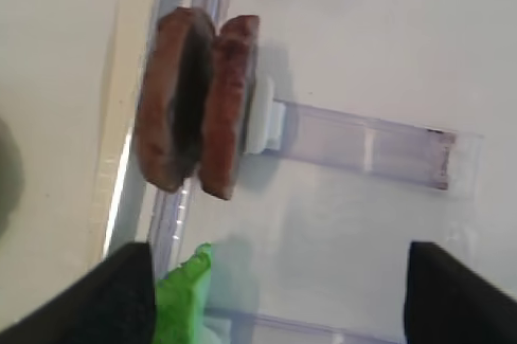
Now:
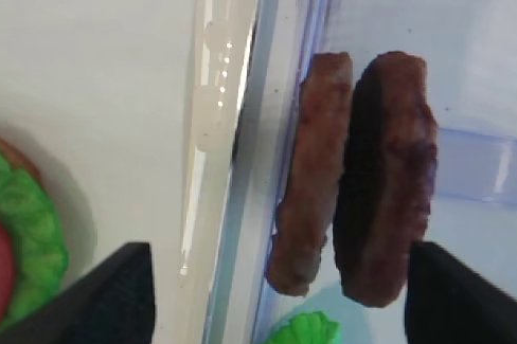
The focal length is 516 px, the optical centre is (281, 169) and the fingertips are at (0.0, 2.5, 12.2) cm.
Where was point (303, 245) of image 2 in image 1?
[153, 112]
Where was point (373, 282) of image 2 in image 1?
[209, 153]
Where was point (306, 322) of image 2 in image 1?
[196, 265]
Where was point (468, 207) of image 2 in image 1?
[319, 170]
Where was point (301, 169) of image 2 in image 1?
[154, 57]
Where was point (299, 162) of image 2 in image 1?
[153, 53]
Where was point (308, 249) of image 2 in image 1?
[157, 115]
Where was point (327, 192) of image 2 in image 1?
[171, 69]
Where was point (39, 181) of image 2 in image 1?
out of view
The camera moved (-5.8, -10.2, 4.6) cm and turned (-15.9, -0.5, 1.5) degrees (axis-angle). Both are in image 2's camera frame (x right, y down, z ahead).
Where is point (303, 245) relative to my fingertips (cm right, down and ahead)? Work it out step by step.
Match in image 1: (153, 112)
Lens distortion: small
Corrected for the turn = (153, 112) rotated by (15.9, 0.5, -1.5) degrees = (145, -38)
Disparity in y = -38 - 245 = -283 px
Pixels from centre = -38 - 169 = -207 px
Depth = (focal length * move down - pixels from centre * move ahead) / disparity = (516 * (-10.2) - (-207) * 4.6) / (-283) = (-5263.2 - (-952.2)) / (-283) = -4311 / (-283) = 15.2 cm
Right of the camera = (x - centre x) * depth / focal length = (303 - 281) * 15.2 / 516 = 0.6 cm
Down from the camera = (y - centre y) * depth / focal length = (245 - 169) * 15.2 / 516 = 2.2 cm
From the fingertips = (right, down, depth) - fingertips = (0.6, 2.2, 15.2) - (0.0, 2.5, 12.2) = (0.6, -0.3, 3.0) cm
Would closing now pinch that exact spot? no
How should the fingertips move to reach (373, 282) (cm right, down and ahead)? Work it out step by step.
Match in image 1: (209, 153)
Lens distortion: small
Corrected for the turn = (209, 153) rotated by (15.9, 0.5, -1.5) degrees = (208, 7)
Disparity in y = 7 - 282 = -275 px
Pixels from centre = 7 - 169 = -162 px
Depth = (focal length * move down - pixels from centre * move ahead) / disparity = (516 * (-10.2) - (-162) * 4.6) / (-275) = (-5263.2 - (-745.2)) / (-275) = -4518 / (-275) = 16.4 cm
Right of the camera = (x - centre x) * depth / focal length = (373 - 281) * 16.4 / 516 = 2.9 cm
Down from the camera = (y - centre y) * depth / focal length = (282 - 169) * 16.4 / 516 = 3.6 cm
From the fingertips = (right, down, depth) - fingertips = (2.9, 3.6, 16.4) - (0.0, 2.5, 12.2) = (2.9, 1.1, 4.2) cm
Would closing now pinch that exact spot? no
